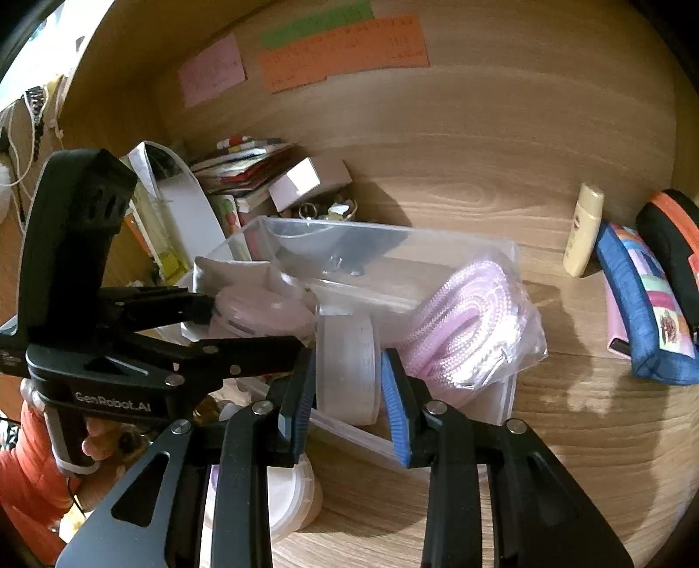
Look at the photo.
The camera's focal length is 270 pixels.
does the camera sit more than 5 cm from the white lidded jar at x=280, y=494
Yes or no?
yes

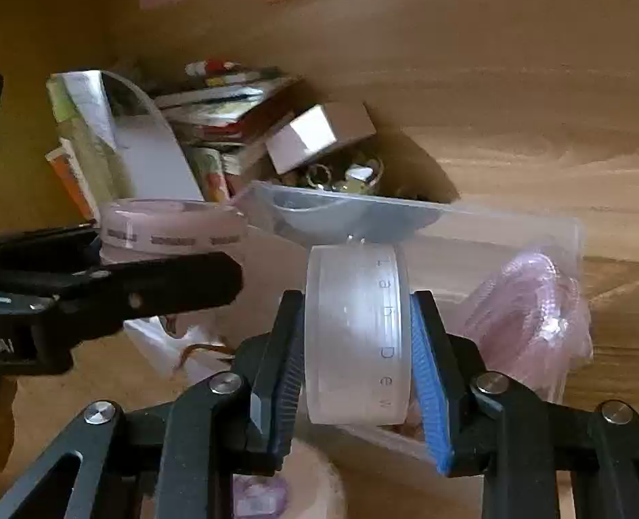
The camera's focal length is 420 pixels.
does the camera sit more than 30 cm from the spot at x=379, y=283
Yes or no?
no

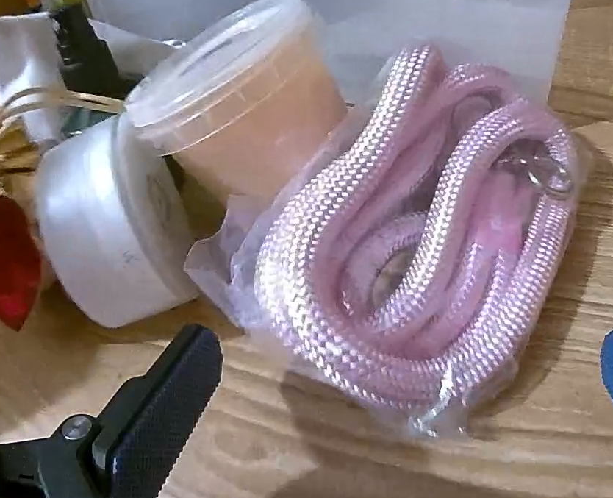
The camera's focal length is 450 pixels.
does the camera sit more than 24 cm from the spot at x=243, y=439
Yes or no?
no

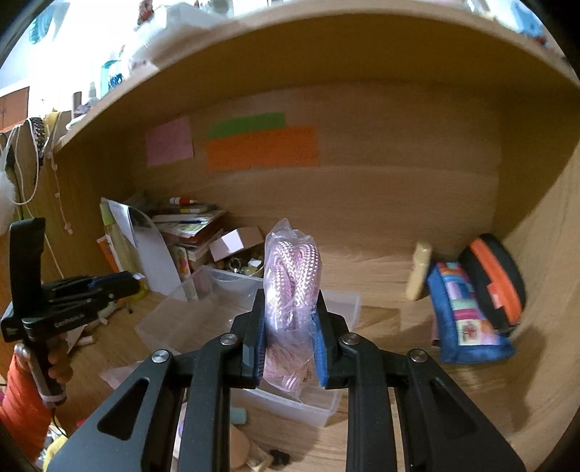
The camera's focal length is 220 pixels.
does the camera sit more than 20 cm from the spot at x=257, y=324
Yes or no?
no

